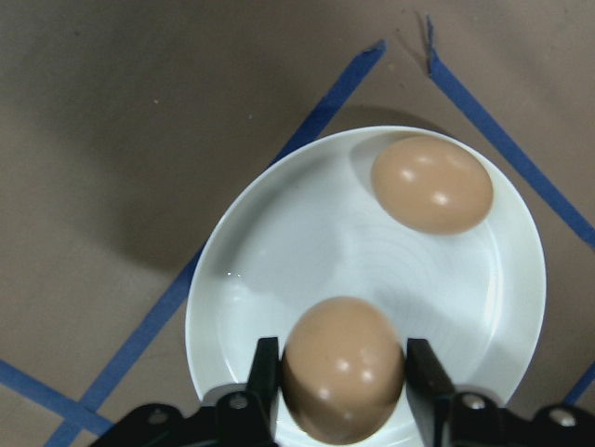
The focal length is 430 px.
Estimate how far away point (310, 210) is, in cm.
20.6
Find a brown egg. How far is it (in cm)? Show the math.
Position in the image: (344, 368)
Edge pixels: (283, 371), (403, 371)
Size in the image = 403 - 283 = 120 px
Physical size ≈ 3.8 cm
Depth = focal length × physical size / size in the image = 430 × 3.8 / 120 = 13.6 cm
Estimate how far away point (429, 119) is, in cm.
21.5
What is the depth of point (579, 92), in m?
0.231
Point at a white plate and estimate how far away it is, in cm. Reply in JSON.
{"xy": [279, 261], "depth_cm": 20.6}
